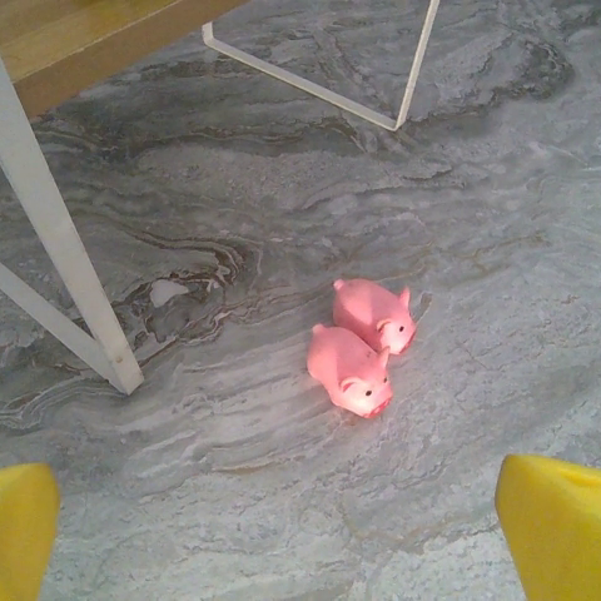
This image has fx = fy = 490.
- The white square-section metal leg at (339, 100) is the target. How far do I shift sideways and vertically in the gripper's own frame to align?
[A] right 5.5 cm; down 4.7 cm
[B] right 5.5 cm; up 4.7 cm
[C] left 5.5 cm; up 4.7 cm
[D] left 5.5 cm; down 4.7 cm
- [B]
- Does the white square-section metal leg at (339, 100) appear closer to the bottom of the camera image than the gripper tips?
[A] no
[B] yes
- [A]
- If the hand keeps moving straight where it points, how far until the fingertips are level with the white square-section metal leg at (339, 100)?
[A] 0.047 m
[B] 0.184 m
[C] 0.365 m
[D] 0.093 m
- [C]
